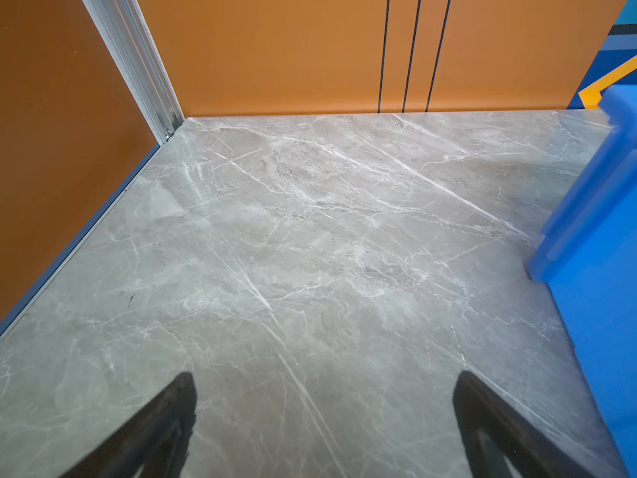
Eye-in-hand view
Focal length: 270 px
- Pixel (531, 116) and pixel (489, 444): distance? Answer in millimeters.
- About 403 millimeters
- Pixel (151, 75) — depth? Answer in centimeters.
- About 38.8 centimeters
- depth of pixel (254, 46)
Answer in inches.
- About 14.6 inches
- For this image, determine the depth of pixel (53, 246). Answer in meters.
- About 0.299 meters
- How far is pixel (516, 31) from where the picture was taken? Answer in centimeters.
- About 32.8 centimeters
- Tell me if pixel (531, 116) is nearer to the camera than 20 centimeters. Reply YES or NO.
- NO
